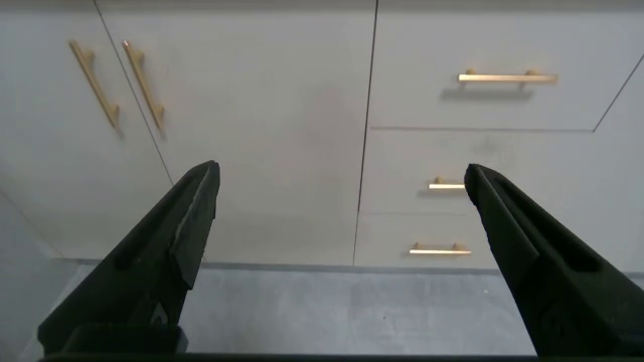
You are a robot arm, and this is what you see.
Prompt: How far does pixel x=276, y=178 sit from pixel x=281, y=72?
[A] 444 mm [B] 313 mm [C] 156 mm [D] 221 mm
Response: D

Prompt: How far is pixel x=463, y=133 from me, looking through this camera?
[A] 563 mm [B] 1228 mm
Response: A

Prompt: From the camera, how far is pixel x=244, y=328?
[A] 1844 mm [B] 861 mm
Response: B

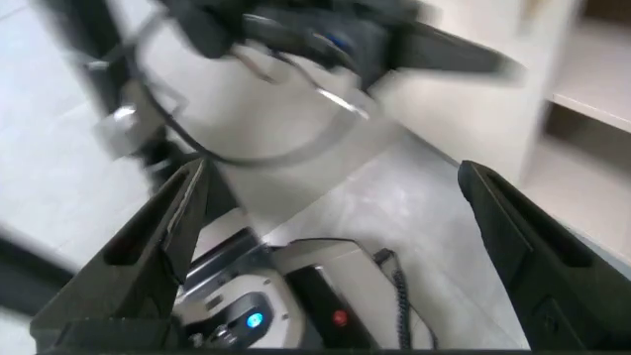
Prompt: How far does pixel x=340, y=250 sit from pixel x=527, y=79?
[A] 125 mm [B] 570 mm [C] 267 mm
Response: B

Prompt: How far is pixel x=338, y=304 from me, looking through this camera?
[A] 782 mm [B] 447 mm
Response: A

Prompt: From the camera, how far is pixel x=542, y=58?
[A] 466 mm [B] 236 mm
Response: A

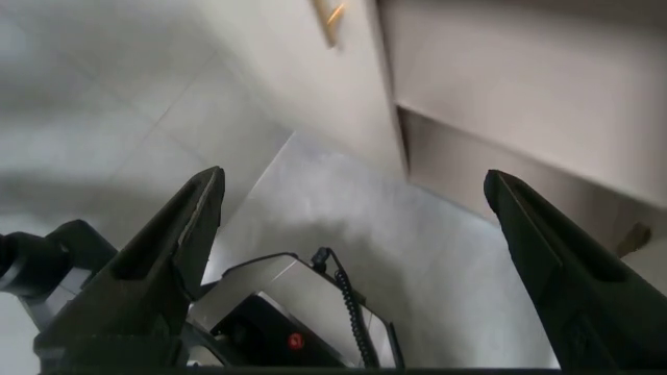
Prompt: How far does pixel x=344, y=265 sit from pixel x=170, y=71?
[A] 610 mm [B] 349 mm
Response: A

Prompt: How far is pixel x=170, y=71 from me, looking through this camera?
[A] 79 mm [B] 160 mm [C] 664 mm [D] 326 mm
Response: C

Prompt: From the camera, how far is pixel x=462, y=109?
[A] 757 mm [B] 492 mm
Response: B

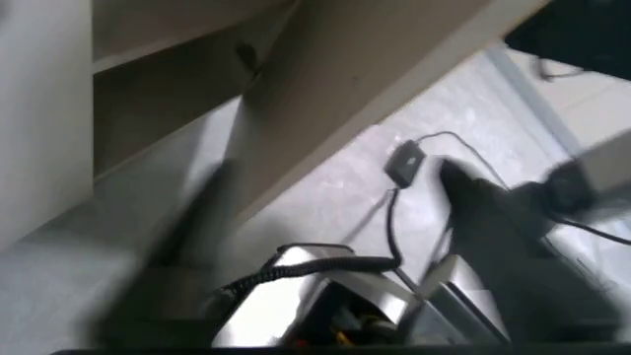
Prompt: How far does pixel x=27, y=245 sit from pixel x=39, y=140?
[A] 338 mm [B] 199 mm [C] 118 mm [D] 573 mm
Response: A

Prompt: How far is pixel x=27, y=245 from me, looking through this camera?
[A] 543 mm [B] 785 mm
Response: A

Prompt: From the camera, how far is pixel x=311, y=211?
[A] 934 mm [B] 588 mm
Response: A

